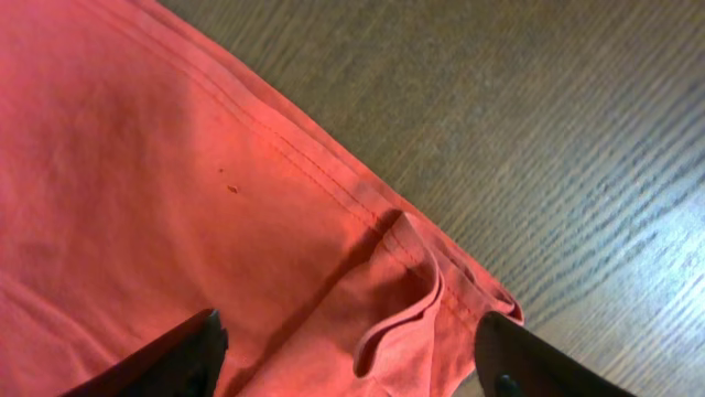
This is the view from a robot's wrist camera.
What's the spacing between the jaw tips and the fabric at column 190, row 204 (cm)? Answer in a sentence.
Answer: The fabric is 12.2cm away.
